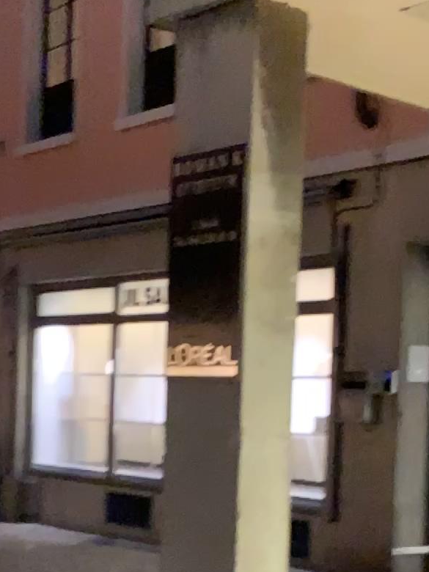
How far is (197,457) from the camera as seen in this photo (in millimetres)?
3223

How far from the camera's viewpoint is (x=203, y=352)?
10.6 ft

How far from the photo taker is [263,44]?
3.34m

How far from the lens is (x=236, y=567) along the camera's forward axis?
3.17 m

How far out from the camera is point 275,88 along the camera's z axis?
11.0ft

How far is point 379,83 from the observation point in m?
3.96
